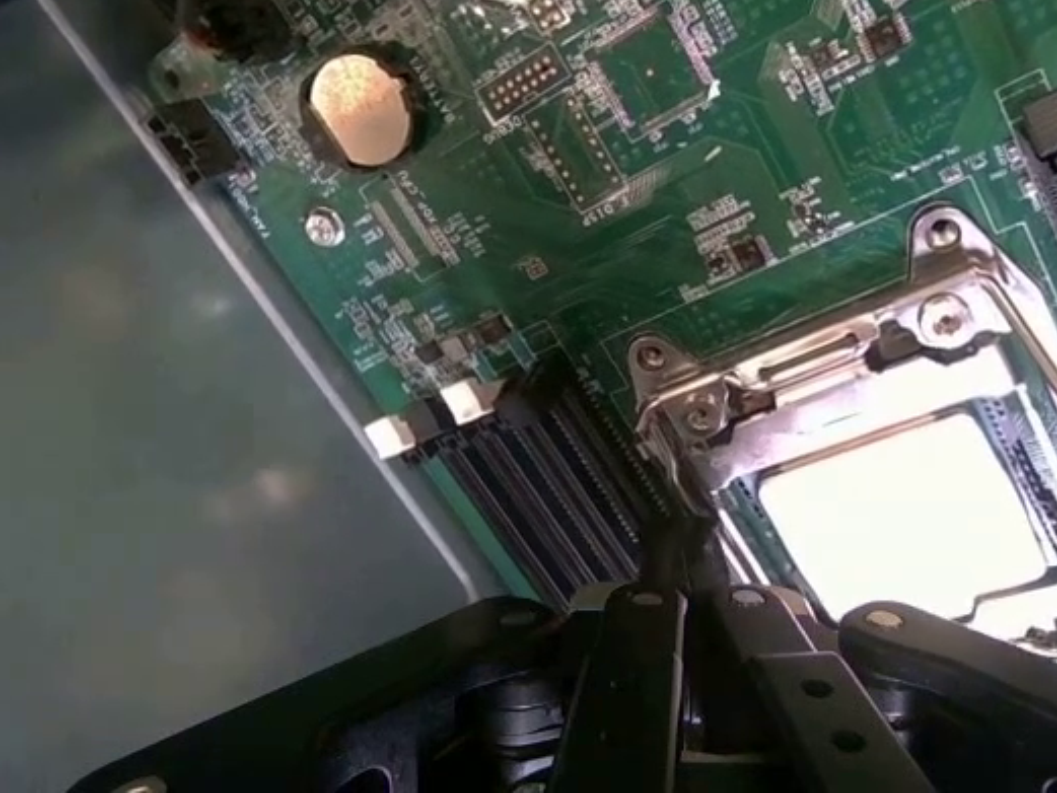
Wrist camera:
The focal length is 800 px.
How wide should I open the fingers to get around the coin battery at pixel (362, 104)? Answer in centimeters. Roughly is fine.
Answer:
The coin battery at pixel (362, 104): about 2 cm.
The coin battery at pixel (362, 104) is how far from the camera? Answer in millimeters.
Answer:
That's 141 mm.
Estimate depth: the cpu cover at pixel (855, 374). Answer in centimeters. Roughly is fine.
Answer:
The camera is 14 cm from the cpu cover at pixel (855, 374).
